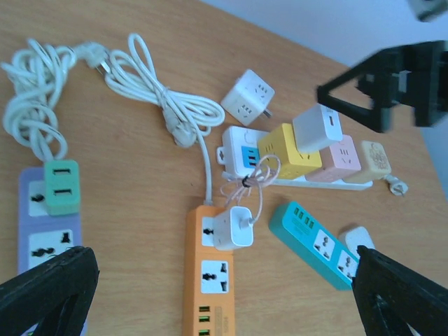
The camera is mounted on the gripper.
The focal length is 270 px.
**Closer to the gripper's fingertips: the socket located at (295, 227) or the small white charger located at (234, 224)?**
small white charger

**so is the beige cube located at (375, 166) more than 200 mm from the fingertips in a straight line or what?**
yes

